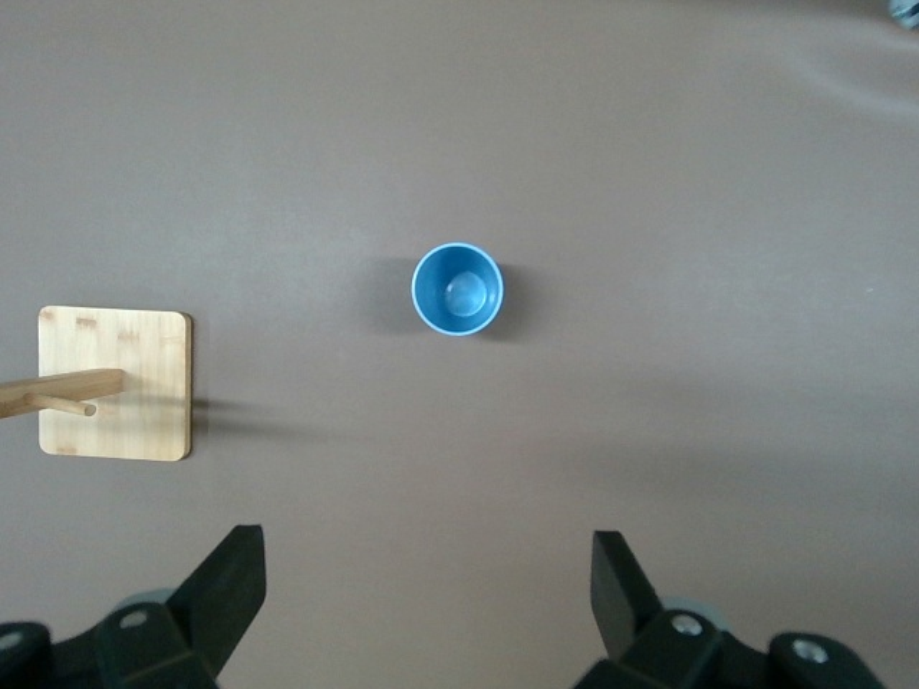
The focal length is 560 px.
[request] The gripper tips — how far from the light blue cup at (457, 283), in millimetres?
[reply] 432 mm, roughly.
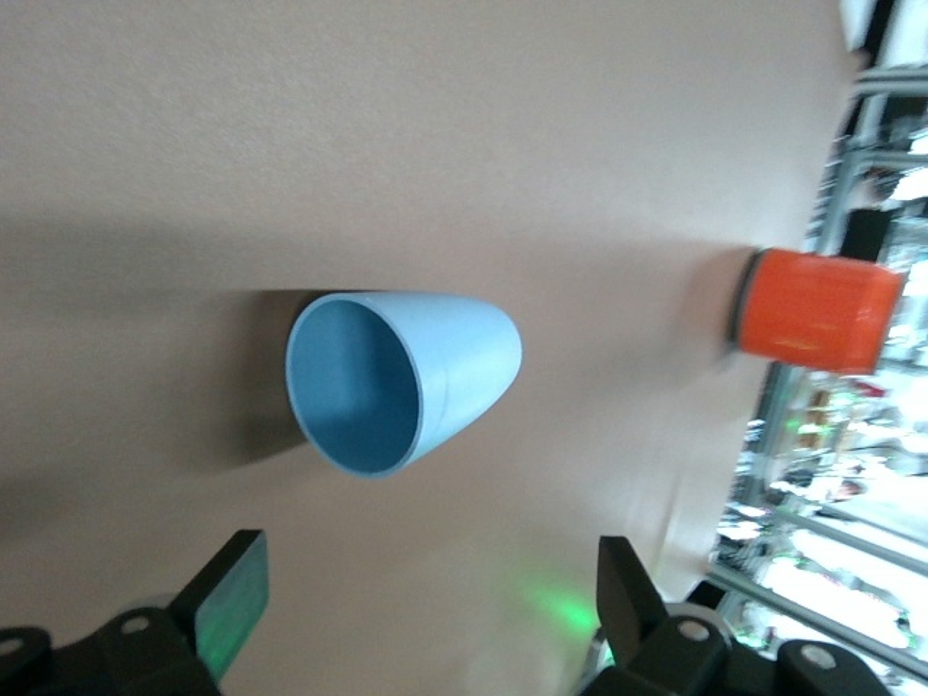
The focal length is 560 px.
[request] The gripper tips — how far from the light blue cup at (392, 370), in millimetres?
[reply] 149 mm, roughly.
